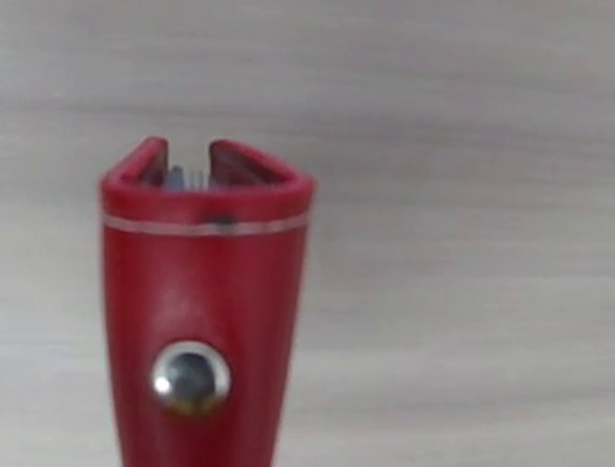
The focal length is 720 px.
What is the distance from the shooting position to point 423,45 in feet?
0.77

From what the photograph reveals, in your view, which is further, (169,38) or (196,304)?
(169,38)

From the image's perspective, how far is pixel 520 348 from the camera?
0.25m

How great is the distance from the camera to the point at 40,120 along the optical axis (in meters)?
0.21

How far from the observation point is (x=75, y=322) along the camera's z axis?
216 mm

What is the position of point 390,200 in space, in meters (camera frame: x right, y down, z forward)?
(0.027, -0.011, 0.234)

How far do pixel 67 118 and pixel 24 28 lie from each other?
0.03 m

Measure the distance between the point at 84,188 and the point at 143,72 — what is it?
0.04 m

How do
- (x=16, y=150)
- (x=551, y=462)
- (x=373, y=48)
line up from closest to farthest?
(x=16, y=150)
(x=373, y=48)
(x=551, y=462)

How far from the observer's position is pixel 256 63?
8.79 inches

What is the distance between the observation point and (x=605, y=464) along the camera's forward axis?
0.26 metres

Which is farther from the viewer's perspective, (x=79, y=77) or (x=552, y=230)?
(x=552, y=230)

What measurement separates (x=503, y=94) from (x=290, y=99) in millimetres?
76

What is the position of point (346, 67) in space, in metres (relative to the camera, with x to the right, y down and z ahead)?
(0.013, -0.053, 0.229)

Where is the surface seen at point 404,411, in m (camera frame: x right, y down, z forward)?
(0.034, 0.061, 0.240)

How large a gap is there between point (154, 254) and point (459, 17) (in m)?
0.21

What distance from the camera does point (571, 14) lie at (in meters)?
0.25

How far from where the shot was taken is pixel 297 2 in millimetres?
225

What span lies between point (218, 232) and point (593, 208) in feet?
0.74

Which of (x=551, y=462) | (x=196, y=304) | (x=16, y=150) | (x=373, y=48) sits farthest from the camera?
(x=551, y=462)

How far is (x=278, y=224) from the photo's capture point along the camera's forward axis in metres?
0.06

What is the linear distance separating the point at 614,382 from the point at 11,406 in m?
0.22

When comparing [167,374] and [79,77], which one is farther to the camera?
[79,77]
